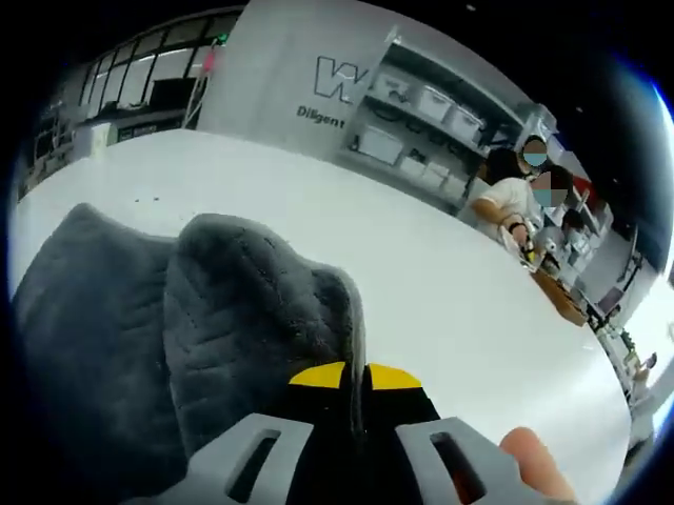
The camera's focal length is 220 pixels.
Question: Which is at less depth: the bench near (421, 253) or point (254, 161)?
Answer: the bench near (421, 253)

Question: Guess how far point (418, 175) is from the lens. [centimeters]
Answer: approximately 201.0 cm

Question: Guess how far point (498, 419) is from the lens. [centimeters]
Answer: approximately 14.3 cm

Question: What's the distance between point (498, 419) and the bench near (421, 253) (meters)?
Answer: approximately 0.298 m

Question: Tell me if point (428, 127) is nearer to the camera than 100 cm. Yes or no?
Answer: no

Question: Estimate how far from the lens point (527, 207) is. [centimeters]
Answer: approximately 92.2 cm

